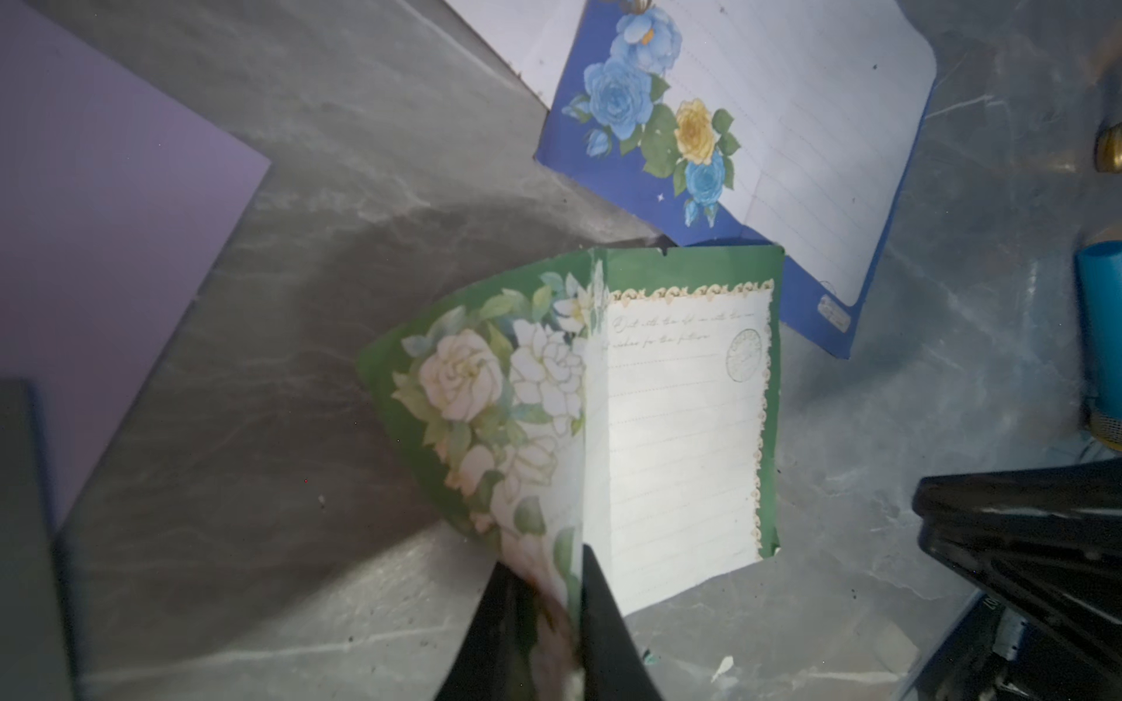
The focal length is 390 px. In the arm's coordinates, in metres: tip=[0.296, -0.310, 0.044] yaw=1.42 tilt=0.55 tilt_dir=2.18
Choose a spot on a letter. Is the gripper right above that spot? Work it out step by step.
Letter: at (679, 424)
Where the gripper would land: (512, 510)
Offset right in the picture ≈ 0.065 m
Offset up in the picture ≈ 0.017 m
Picture right, in the arm's axes = (cos(yaw), sin(yaw)) = (cos(1.42), sin(1.42)) = (0.150, 0.989)
Picture up, in the arm's axes = (-sin(yaw), cos(yaw)) = (-0.989, 0.150)
Move = offset right · picture right + offset up · picture up = 0.065 · (0.150, 0.989) + 0.017 · (-0.989, 0.150) = (-0.007, 0.067) m
Target = tip + move = (0.296, -0.310) + (-0.007, 0.067) = (0.289, -0.243) m
Distance to move = √((-0.007)² + 0.067²) = 0.067 m
Lined up (within 0.02 m)? 0.067 ≥ 0.02, so no
